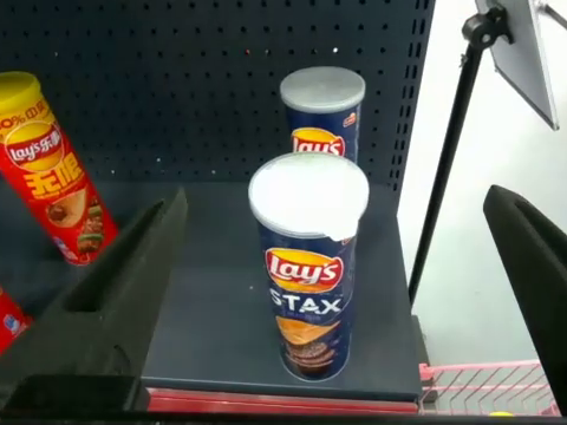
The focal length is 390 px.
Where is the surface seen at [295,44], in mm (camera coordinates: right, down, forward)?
(14, -182, 417)

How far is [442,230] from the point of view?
1.693m

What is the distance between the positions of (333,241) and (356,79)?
0.180m

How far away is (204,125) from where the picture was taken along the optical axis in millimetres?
501

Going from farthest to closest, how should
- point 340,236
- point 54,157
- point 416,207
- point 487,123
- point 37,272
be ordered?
point 487,123
point 416,207
point 37,272
point 54,157
point 340,236

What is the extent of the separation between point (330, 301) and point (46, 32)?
1.443 ft

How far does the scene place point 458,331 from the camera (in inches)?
53.87

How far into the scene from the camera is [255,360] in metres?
0.354

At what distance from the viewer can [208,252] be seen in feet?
1.517

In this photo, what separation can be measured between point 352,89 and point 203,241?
265 mm

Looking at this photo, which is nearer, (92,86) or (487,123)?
(92,86)

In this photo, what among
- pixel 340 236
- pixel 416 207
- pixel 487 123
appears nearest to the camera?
pixel 340 236

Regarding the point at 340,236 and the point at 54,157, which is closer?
the point at 340,236

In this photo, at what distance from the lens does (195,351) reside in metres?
0.366

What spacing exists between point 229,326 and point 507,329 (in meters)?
1.346

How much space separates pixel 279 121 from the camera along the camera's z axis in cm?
48.5

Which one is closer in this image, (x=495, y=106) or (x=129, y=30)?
(x=129, y=30)

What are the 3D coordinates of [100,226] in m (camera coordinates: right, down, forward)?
(-0.200, 0.015, 0.434)

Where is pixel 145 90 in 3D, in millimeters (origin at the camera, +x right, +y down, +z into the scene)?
(-166, -148, 475)

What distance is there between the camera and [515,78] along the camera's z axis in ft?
1.853

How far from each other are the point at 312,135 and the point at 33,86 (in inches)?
9.20

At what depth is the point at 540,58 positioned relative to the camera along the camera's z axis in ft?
1.564

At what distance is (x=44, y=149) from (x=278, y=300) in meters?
0.254
